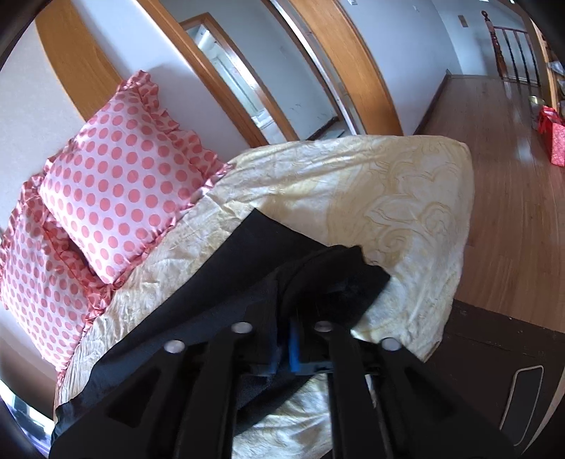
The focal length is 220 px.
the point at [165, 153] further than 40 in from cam No
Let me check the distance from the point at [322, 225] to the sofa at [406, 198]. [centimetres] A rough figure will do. 7 cm
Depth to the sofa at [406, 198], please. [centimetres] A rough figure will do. 15 cm
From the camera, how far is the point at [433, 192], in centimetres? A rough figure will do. 14 cm
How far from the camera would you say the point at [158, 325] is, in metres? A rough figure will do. 0.19 m
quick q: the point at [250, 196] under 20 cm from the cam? No
